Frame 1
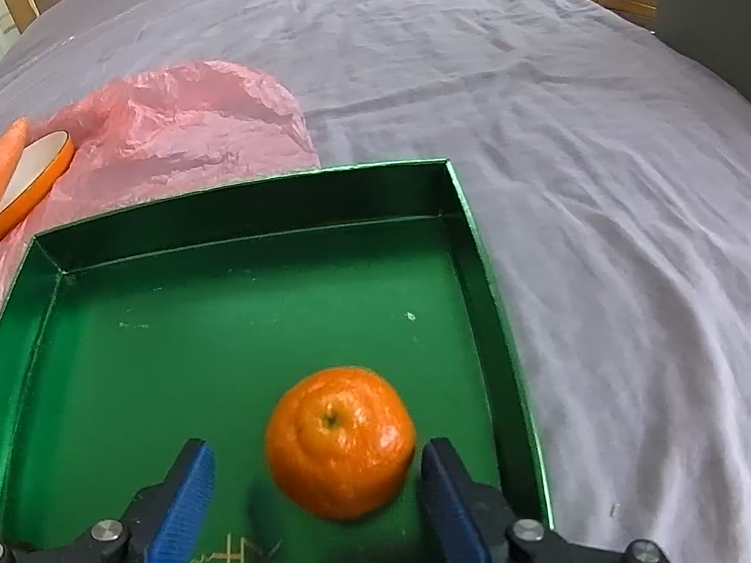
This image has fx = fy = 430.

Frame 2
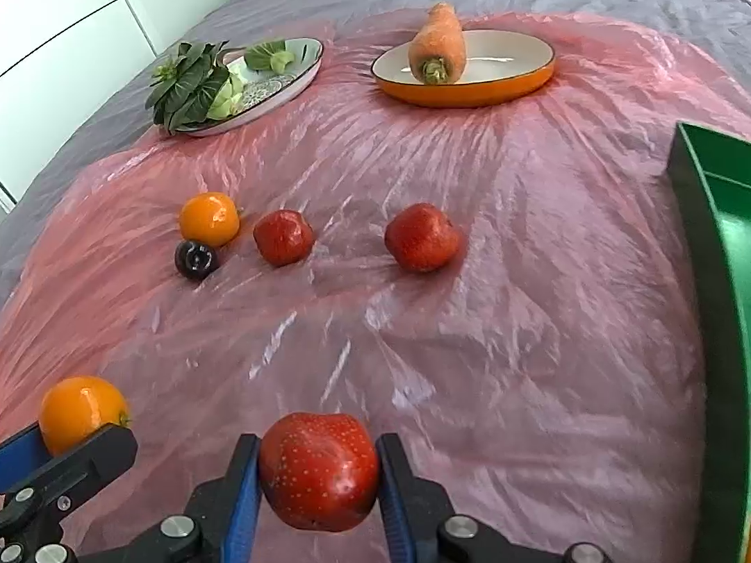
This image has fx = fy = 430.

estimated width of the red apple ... 2.9 cm
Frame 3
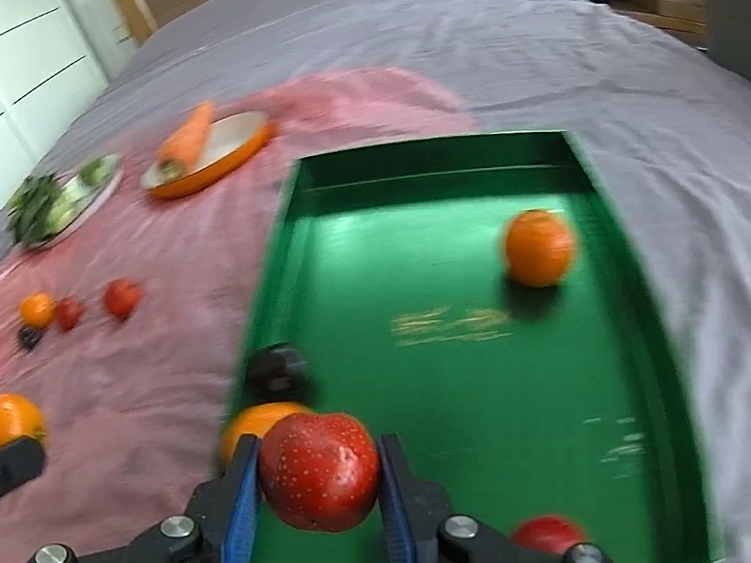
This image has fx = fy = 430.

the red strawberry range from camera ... 9.7 cm
